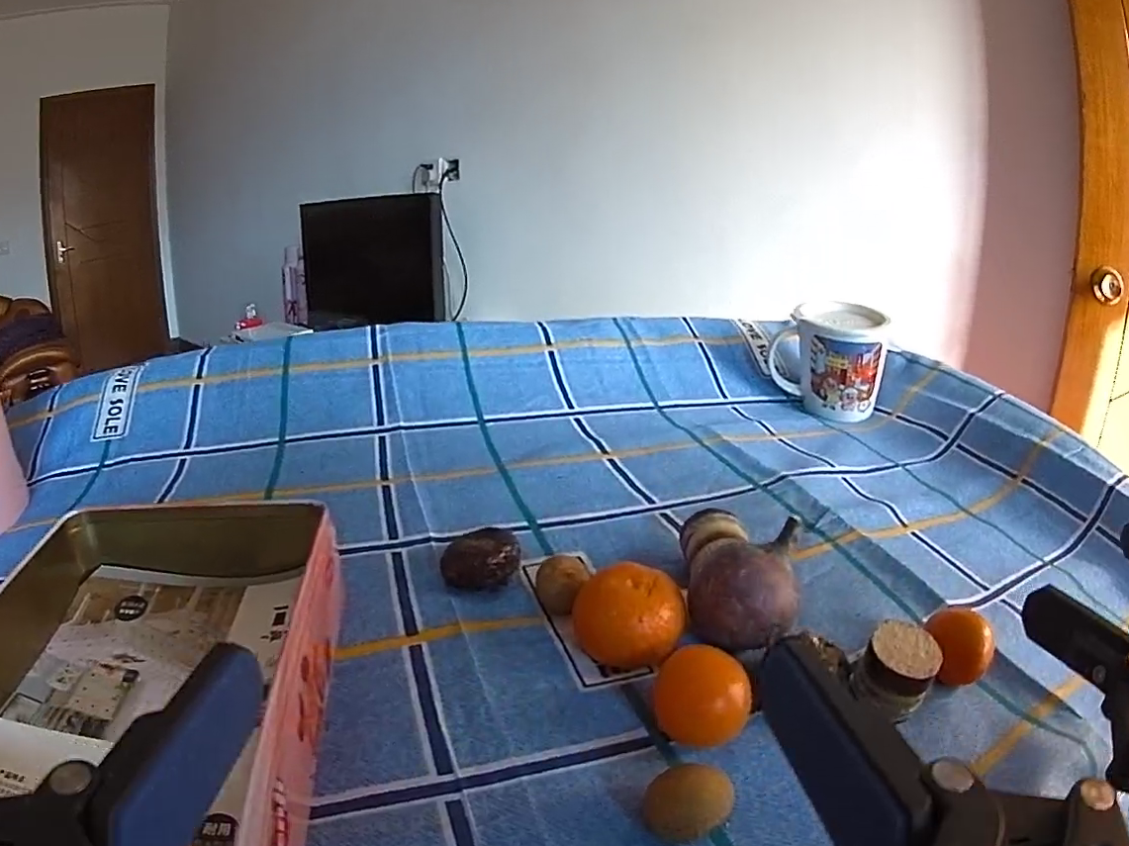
Any idea how wide the dark wrinkled fruit at 479,559 is, in metres?
Answer:
0.04 m.
Between the printed mug at 836,367 and the dark wrinkled fruit at 479,559, what's closest to the camera?
Answer:
The dark wrinkled fruit.
